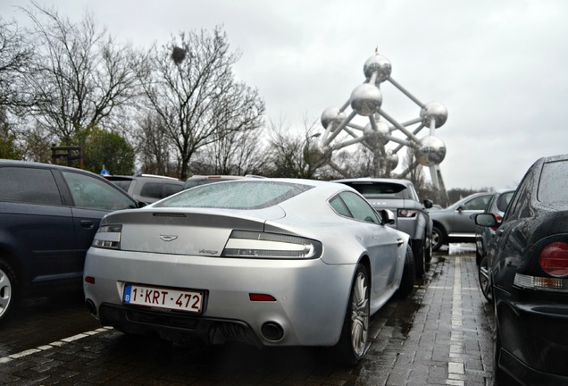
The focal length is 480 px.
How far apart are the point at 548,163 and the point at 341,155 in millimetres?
32454

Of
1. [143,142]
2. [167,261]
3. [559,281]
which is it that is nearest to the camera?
[559,281]

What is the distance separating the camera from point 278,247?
114 inches

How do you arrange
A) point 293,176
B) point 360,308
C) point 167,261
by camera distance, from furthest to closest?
point 293,176 > point 360,308 > point 167,261

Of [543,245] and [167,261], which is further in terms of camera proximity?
[167,261]

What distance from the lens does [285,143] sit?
26.7 metres

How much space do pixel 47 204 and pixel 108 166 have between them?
24.0 metres

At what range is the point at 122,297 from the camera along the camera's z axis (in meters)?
3.13

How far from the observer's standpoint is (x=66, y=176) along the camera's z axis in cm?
525

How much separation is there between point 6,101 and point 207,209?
16.7 meters

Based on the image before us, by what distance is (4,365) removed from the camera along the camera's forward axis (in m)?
3.38

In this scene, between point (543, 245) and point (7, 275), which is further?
point (7, 275)

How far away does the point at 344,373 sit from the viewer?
11.0 ft

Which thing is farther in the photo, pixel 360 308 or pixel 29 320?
pixel 29 320

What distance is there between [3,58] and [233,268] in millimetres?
17272

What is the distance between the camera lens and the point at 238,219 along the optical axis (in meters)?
2.98

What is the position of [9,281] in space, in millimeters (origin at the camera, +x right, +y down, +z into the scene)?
(-2503, 802, 4352)

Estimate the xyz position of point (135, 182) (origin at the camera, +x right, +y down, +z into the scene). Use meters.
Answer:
(-3.15, -0.22, 10.11)

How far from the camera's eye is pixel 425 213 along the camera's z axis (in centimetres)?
881

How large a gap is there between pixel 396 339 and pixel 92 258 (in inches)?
104

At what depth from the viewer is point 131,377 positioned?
125 inches

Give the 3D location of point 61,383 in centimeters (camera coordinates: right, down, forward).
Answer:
(-143, 122, 306)

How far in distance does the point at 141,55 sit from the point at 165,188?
21.7 m
